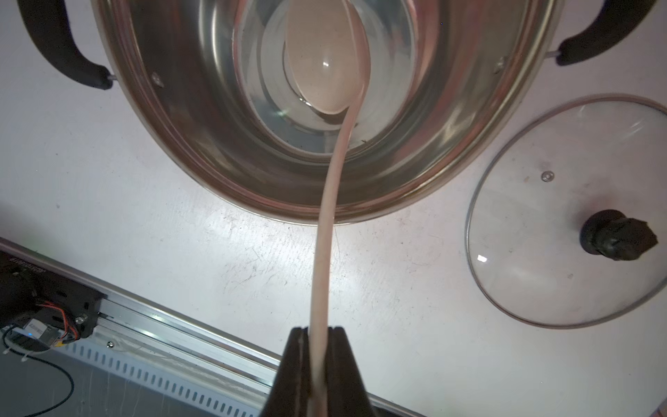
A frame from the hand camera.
Need to know if point column 246, row 80 is further from the camera than point column 439, row 386. Write 1 for yes and 0 for no.
0

What distance separates point column 553, row 228 from the camera, in inches?
approximately 10.6 inches

Hey, which is nearer the camera, point column 509, row 19 or point column 179, row 23?
point column 509, row 19

I'm checking: point column 445, row 180 further than 14 inches from the camera? Write 1 for yes and 0 for no.
0

